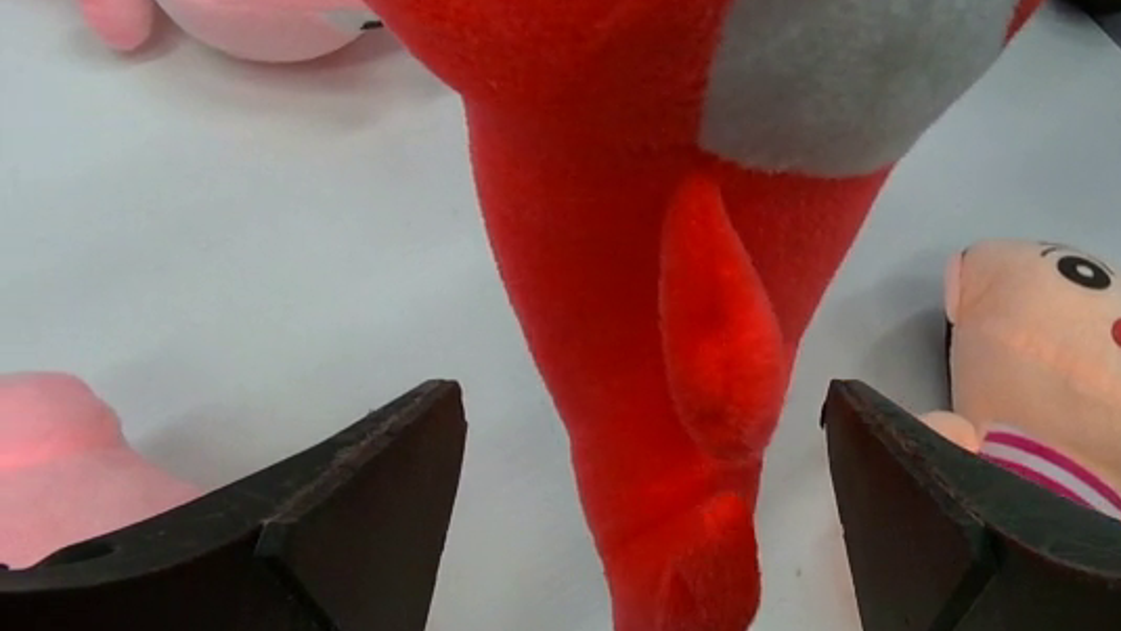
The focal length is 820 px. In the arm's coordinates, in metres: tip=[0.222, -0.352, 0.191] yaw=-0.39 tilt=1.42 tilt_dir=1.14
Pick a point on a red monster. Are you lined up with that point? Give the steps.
Red monster: pixel (700, 7)
Going straight down, the gripper lands at: (644, 396)
Offset right in the image ≈ -0.014 m (measured in the arm's xy plane; from this camera angle, the point appears right of the landing spot)
Offset up in the image ≈ 0.000 m
Image right, in the arm's axes = (cos(yaw), sin(yaw)) = (cos(-0.39), sin(-0.39)) = (0.925, -0.380)
Image up, in the arm's axes = (-sin(yaw), cos(yaw)) = (0.380, 0.925)
Move = offset right × image right + offset up × image up = -0.014 × (0.925, -0.380) + 0.000 × (0.380, 0.925) = (-0.013, 0.005) m
Target = tip + move = (0.222, -0.352) + (-0.013, 0.005) = (0.209, -0.347) m
Distance to move = √((-0.013)² + 0.005²) = 0.014 m
Lined up (within 0.02 m)? 0.014 < 0.02, so yes
